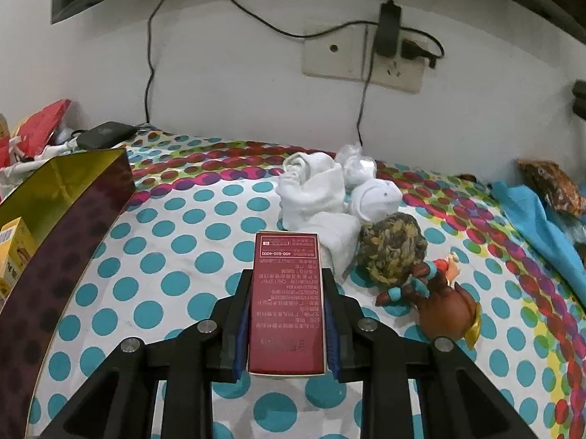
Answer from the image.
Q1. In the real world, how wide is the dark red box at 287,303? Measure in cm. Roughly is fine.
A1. about 3 cm

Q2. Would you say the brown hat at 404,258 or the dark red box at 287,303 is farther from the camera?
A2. the brown hat

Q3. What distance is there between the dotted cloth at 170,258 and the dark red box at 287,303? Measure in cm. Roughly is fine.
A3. about 15 cm

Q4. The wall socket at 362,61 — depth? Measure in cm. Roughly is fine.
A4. about 30 cm

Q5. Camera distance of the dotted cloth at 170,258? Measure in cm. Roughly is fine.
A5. about 20 cm

